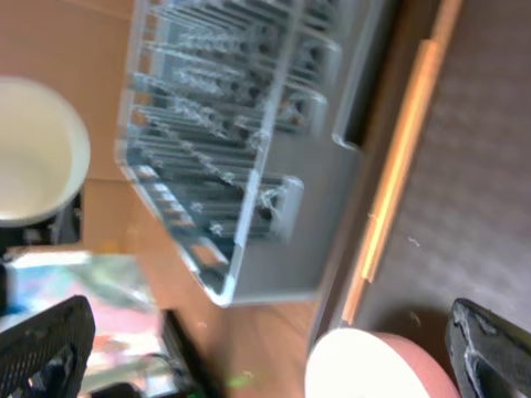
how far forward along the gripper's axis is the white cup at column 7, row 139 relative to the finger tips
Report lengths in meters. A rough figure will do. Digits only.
0.14

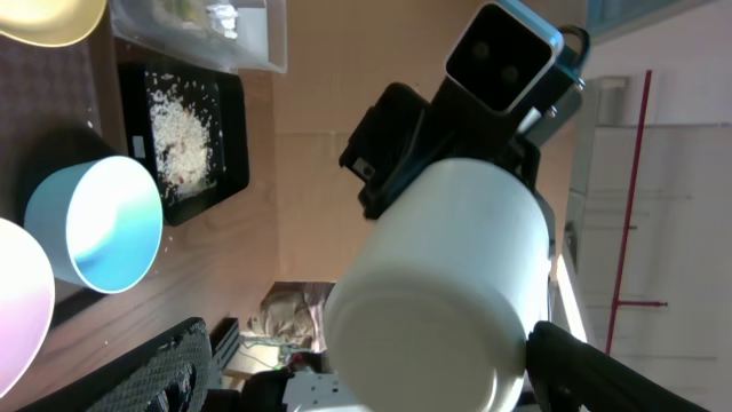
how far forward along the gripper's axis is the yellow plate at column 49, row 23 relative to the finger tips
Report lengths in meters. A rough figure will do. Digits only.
0.26

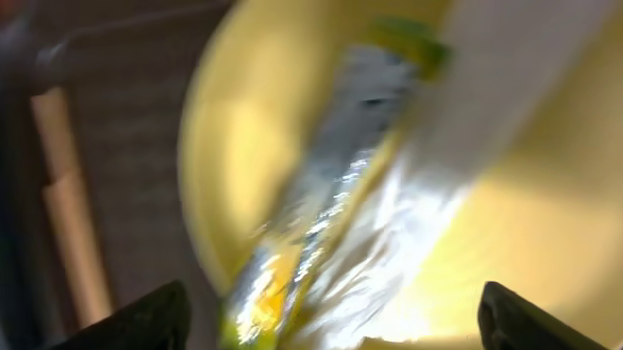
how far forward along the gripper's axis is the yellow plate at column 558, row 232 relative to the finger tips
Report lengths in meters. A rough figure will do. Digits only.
0.04

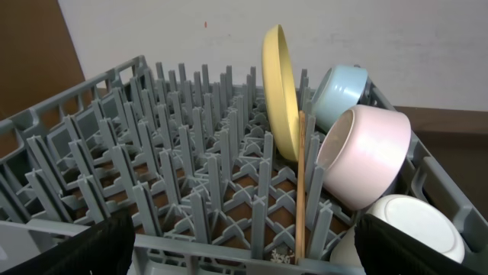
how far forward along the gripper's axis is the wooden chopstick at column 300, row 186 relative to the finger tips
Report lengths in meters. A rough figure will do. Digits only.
0.16

